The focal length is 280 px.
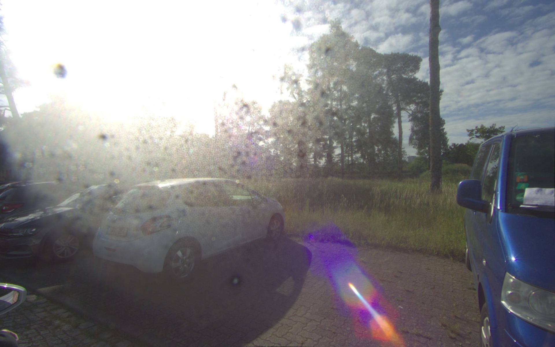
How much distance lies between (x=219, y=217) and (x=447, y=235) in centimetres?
437

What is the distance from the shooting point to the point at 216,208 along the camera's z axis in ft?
15.7

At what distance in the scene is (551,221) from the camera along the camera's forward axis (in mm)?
1675

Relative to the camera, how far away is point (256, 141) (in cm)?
5662

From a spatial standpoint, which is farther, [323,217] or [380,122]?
[380,122]

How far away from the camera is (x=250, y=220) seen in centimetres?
550

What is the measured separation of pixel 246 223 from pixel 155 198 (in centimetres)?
180

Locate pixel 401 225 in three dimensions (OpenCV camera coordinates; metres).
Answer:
(2.92, 1.06, 6.67)

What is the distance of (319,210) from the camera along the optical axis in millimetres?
8822

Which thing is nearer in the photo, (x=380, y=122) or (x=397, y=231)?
(x=397, y=231)

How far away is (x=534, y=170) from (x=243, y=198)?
4.20 meters

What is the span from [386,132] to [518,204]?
1687 inches

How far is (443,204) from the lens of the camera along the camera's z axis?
6877 mm

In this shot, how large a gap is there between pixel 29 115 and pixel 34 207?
16565mm

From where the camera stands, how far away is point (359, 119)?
46713mm

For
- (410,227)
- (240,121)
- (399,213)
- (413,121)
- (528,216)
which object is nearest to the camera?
(528,216)

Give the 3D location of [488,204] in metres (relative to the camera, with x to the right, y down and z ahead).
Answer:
(1.61, 0.19, 2.17)

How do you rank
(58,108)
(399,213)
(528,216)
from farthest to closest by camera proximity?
1. (58,108)
2. (399,213)
3. (528,216)

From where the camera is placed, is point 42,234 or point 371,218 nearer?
point 42,234

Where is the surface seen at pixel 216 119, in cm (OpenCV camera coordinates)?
(-689, -636, 3167)

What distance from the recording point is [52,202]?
6.43 metres

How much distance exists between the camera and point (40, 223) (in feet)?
16.7

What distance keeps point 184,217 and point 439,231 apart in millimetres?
5172
